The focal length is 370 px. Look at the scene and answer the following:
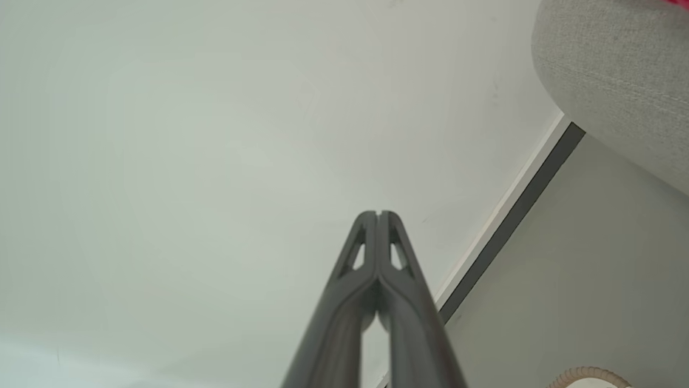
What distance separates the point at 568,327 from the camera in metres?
0.559

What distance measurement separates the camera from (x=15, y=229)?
2.476 ft

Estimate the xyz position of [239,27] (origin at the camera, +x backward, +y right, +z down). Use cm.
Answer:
(-57.3, -16.1, -25.6)

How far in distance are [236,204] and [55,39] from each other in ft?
1.234

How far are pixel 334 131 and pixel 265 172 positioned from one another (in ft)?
0.502

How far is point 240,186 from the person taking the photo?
70.9 centimetres

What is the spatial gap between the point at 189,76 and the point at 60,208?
1.264ft

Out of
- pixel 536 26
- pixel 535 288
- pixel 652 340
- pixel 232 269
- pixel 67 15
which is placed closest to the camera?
pixel 536 26

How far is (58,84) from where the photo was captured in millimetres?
615

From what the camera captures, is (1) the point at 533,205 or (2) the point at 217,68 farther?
(1) the point at 533,205

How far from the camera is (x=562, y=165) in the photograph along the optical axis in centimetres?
67.9

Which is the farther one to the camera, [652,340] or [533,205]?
[533,205]

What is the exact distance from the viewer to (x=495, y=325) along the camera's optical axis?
0.730 metres

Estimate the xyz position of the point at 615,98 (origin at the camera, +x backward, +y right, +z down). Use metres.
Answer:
(-0.241, 0.196, -0.070)

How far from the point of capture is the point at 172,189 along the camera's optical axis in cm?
71.3

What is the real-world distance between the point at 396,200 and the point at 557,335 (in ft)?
1.234

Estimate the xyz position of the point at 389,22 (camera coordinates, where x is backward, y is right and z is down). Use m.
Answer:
(-0.565, 0.070, -0.270)

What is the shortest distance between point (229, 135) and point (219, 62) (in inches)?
4.82

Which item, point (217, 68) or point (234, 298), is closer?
point (217, 68)

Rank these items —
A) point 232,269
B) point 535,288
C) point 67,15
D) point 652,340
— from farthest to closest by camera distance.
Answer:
point 232,269, point 535,288, point 67,15, point 652,340

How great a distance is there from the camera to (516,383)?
2.062ft

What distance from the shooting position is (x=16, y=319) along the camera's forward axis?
0.881 m

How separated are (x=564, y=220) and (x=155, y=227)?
0.799 metres
